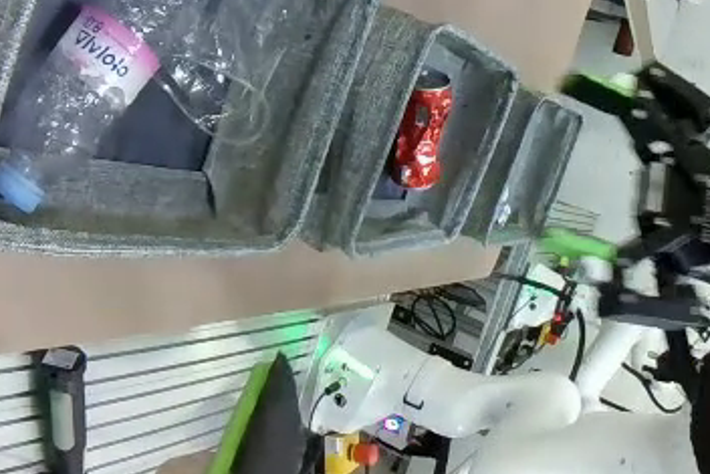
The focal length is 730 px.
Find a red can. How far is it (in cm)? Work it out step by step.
Pixel: (414, 156)
Opposite edges: (411, 189), (431, 72)
Span in the image = sqrt((431 - 411)^2 + (189 - 72)^2) = 119 px
Physical span: about 12.8 cm
Depth = focal length * physical span / span in the image = 730 * 12.8 / 119 = 78.5 cm
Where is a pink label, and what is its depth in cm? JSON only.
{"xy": [109, 55], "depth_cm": 35.3}
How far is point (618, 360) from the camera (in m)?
2.058
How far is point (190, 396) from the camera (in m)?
0.850
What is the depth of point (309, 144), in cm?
53.1
